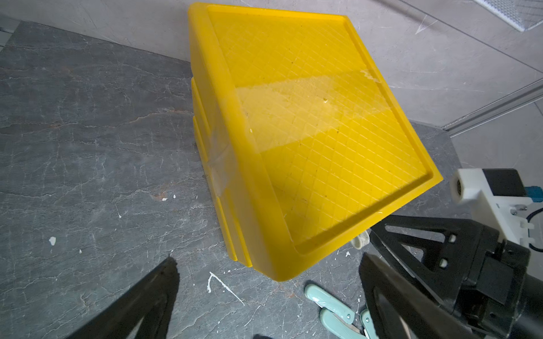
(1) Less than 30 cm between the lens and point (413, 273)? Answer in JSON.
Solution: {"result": true}
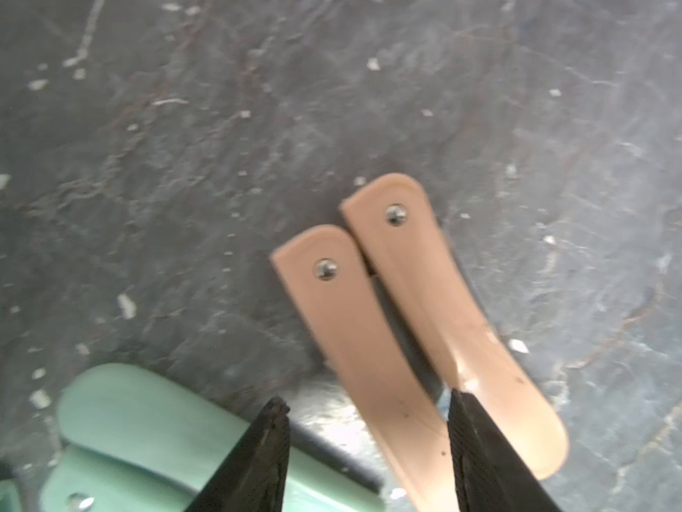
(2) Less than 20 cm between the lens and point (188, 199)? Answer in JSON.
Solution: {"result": true}
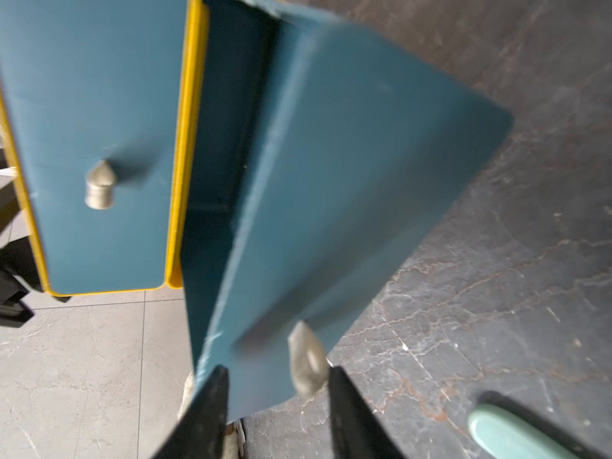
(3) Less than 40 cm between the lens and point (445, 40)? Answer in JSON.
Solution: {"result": true}
